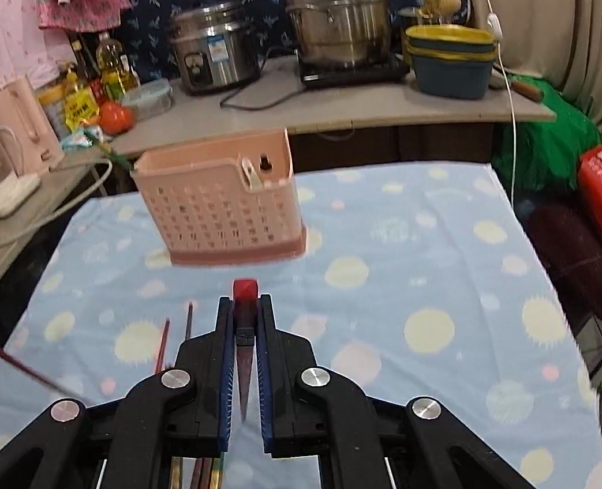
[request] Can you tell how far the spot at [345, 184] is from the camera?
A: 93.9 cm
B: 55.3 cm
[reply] B
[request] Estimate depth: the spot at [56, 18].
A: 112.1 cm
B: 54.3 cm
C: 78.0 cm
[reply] C
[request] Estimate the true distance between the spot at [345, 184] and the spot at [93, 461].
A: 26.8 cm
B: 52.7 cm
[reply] B
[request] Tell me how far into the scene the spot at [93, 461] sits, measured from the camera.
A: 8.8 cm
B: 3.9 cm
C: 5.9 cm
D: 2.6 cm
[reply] C
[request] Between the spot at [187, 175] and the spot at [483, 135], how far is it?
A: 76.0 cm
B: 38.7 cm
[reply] A
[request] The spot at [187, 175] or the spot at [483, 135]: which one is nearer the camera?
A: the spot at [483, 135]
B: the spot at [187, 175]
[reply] B
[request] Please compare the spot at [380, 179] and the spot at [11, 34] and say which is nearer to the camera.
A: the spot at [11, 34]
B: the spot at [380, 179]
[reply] B
